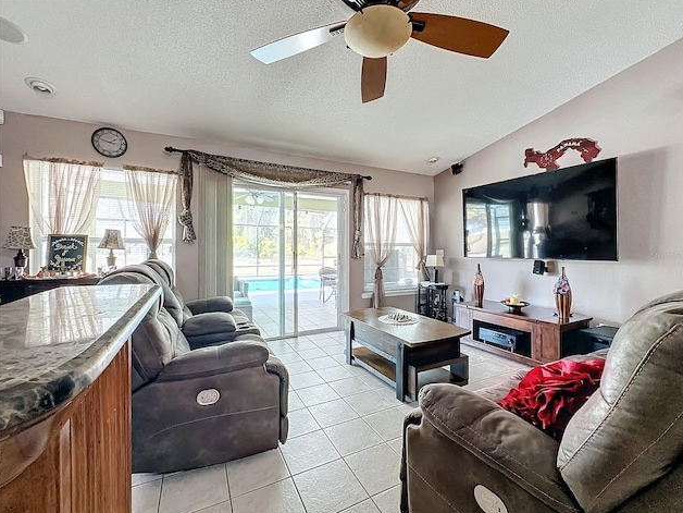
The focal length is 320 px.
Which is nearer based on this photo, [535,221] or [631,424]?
[631,424]

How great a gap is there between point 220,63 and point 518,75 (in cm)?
275

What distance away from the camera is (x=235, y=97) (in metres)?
3.04

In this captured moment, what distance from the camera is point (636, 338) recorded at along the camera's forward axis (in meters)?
0.80

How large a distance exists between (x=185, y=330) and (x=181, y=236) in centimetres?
150

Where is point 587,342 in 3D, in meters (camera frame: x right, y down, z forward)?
(2.46, 0.86, 3.18)

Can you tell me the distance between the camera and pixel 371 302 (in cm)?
491

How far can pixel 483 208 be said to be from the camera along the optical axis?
171 inches

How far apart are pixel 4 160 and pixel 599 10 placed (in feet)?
17.3

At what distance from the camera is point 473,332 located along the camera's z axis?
4100 millimetres

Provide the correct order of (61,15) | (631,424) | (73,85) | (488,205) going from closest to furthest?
(631,424) → (61,15) → (73,85) → (488,205)

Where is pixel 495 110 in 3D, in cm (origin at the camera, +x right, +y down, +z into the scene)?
(177, -168, 364)

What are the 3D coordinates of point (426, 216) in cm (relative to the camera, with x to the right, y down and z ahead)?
(144, -68, 538)

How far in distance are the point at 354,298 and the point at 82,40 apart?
12.8 ft

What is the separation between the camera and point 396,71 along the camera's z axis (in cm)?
288

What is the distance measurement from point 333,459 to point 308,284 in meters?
2.85

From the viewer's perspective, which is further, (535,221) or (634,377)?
(535,221)

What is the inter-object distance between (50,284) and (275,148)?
2712mm

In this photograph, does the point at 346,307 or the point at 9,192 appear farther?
the point at 346,307

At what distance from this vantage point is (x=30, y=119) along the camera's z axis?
311 cm

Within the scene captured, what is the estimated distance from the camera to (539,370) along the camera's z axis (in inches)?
55.2

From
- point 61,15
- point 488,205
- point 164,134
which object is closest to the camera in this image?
point 61,15

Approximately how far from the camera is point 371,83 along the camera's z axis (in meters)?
2.31
